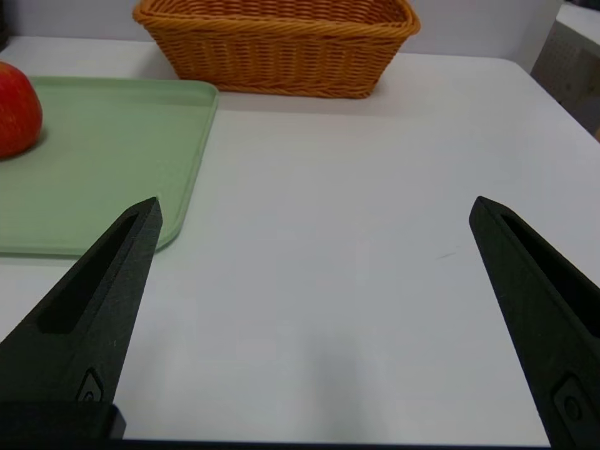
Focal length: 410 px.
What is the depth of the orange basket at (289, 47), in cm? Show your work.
Physical size ≈ 25.0 cm
Edges: (160, 49), (398, 49)
Apparent size = 398 - 160 = 238 px
Distance from the camera = focal length · physical size / apparent size = 410 · 25.0 / 238 = 43.1 cm
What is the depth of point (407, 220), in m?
0.316
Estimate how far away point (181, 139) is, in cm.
38.9
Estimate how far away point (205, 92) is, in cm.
45.5
